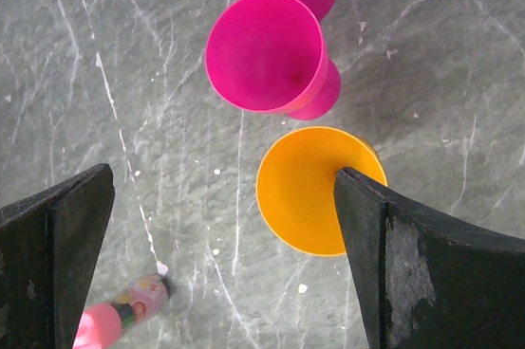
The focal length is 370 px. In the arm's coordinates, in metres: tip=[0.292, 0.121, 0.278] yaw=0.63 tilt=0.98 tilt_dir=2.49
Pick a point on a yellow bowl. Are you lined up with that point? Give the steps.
Yellow bowl: at (299, 167)
Spot straight below the gripper: (303, 159)
Error right in the picture ≈ -0.004 m
Error up in the picture ≈ -0.007 m
Picture right, in the arm's axes = (cos(yaw), sin(yaw)) = (cos(0.63), sin(0.63)) = (0.808, 0.589)
Picture up, in the arm's axes = (-sin(yaw), cos(yaw)) = (-0.589, 0.808)
Move = error right · picture right + error up · picture up = -0.004 · (0.808, 0.589) + (-0.007) · (-0.589, 0.808) = (0.001, -0.008) m
Target = tip + move = (0.292, 0.121) + (0.001, -0.008) = (0.293, 0.113) m
Length of the move = √(0.001² + (-0.008)²) = 0.008 m
Lined up (within 0.02 m)? 0.008 < 0.02, so yes
